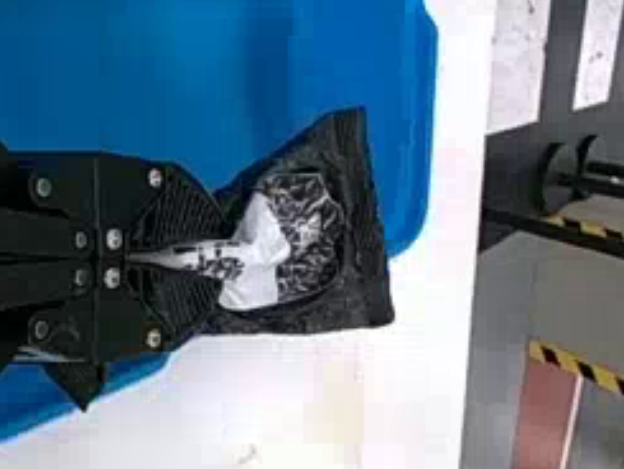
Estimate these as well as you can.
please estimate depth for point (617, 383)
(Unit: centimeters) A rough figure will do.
227 centimeters
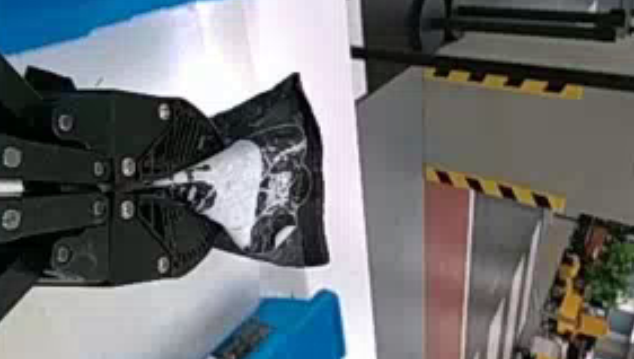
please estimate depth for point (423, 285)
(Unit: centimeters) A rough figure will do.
334 centimeters
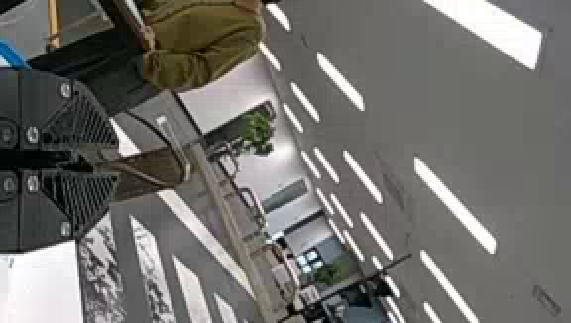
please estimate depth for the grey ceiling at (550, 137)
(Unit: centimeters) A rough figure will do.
275 centimeters
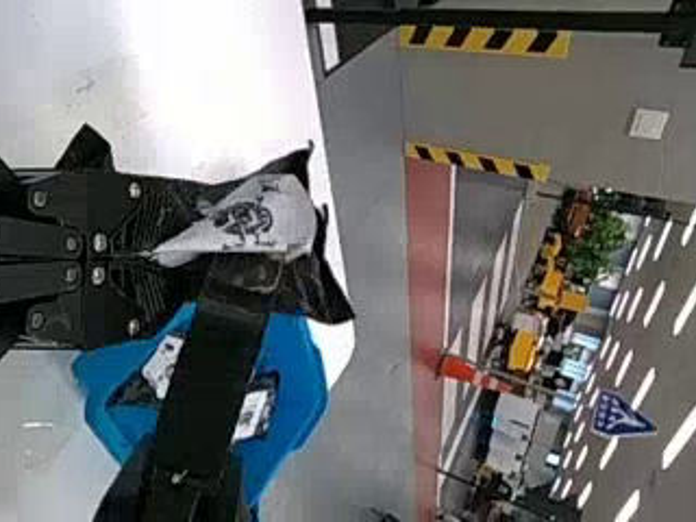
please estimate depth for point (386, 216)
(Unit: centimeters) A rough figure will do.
284 centimeters
